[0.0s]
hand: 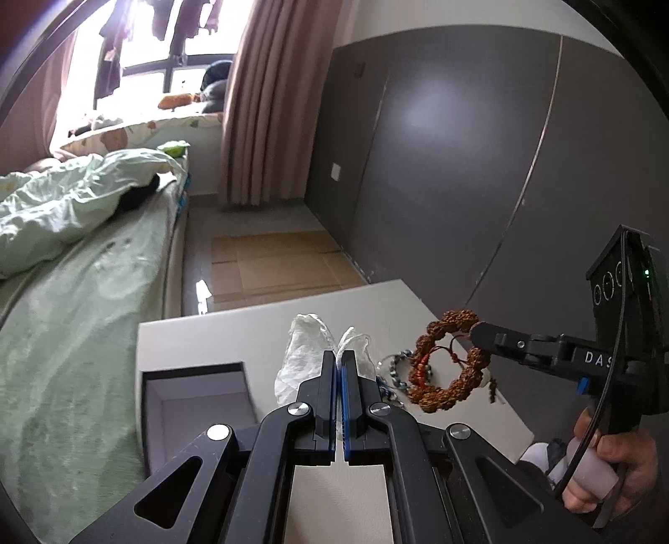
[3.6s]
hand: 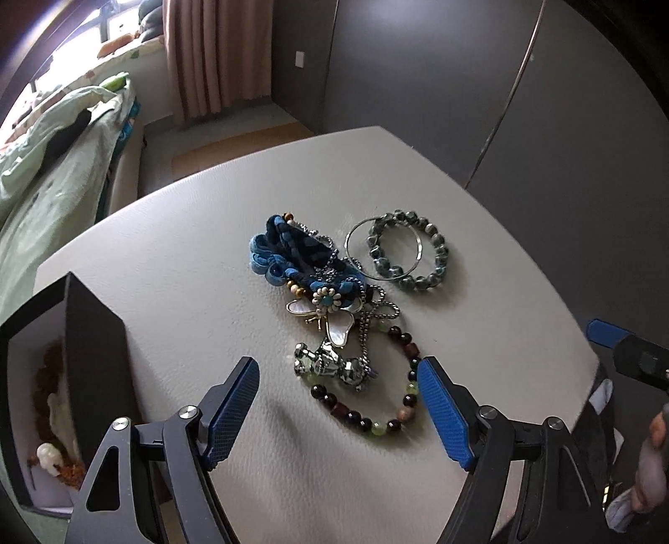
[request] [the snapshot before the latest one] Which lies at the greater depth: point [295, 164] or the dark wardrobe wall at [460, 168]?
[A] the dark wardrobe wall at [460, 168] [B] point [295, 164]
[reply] [B]
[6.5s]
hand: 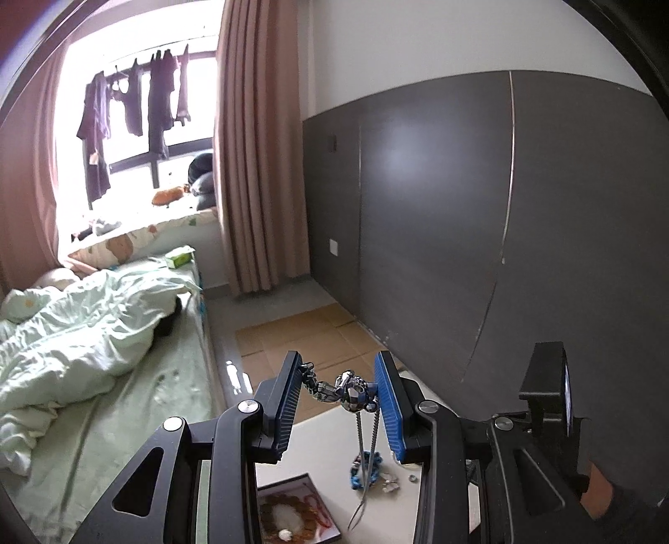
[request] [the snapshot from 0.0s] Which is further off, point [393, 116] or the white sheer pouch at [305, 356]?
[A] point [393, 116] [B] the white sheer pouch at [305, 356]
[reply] [A]
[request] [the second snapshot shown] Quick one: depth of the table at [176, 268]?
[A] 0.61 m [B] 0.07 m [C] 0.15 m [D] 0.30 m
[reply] [C]
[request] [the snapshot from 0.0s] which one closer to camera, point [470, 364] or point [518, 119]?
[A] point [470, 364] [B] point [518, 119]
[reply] [A]
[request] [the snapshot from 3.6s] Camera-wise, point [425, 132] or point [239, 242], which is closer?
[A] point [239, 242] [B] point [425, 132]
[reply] [A]
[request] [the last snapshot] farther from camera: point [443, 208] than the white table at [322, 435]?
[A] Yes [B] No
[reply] [A]
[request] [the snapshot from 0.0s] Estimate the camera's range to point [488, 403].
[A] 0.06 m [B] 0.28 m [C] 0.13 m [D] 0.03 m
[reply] [B]
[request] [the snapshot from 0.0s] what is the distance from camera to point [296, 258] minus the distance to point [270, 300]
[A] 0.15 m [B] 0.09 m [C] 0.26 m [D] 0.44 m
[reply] [C]
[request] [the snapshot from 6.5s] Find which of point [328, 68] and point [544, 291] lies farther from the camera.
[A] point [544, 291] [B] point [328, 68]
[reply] [B]
